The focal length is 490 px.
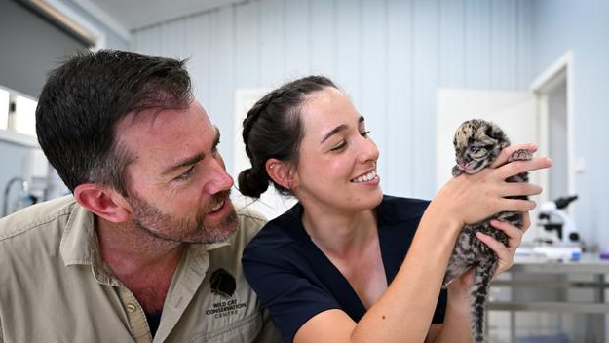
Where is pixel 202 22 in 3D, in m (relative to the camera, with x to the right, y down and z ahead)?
(-1.07, -1.55, 5.16)

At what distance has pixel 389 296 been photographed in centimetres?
95

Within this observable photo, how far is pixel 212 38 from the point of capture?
5.13 m

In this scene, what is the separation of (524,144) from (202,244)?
2.46ft

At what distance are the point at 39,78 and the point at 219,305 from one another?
11.3ft

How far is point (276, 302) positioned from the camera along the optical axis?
1.09m

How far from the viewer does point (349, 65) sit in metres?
4.85

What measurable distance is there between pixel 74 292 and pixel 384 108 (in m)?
3.98

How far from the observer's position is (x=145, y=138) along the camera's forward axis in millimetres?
1072

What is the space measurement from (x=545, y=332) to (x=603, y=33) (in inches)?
92.6

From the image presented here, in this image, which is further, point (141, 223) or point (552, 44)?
point (552, 44)

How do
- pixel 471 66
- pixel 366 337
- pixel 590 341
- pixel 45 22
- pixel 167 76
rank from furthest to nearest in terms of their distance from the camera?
pixel 471 66 → pixel 45 22 → pixel 590 341 → pixel 167 76 → pixel 366 337

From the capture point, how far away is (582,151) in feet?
10.9

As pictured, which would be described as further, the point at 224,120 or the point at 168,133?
the point at 224,120

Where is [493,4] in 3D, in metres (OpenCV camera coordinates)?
(1.80, -1.59, 4.71)

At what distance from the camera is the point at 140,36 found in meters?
5.22

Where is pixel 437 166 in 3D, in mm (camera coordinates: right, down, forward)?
(1214, -49, 4527)

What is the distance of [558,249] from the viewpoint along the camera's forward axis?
245 centimetres

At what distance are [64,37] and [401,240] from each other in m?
3.99

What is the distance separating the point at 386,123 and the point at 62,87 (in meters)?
3.95

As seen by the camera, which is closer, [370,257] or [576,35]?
[370,257]

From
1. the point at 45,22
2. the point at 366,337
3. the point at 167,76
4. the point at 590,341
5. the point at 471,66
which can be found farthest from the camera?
the point at 471,66

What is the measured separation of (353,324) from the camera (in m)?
1.00
